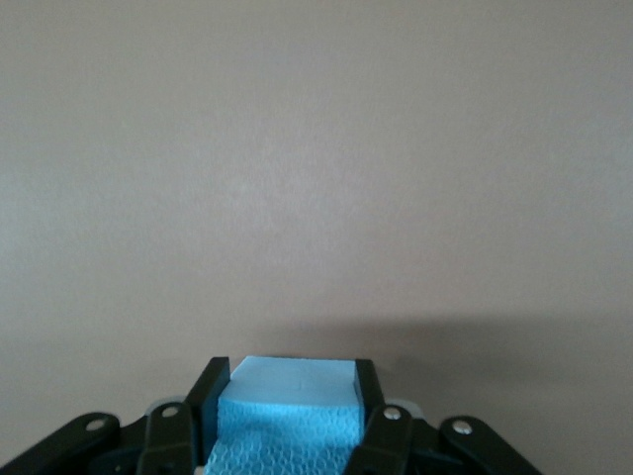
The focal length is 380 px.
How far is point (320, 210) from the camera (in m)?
0.201
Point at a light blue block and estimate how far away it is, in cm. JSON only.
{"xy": [291, 413], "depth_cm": 12.2}
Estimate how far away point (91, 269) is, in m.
0.210
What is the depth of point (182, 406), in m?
0.118
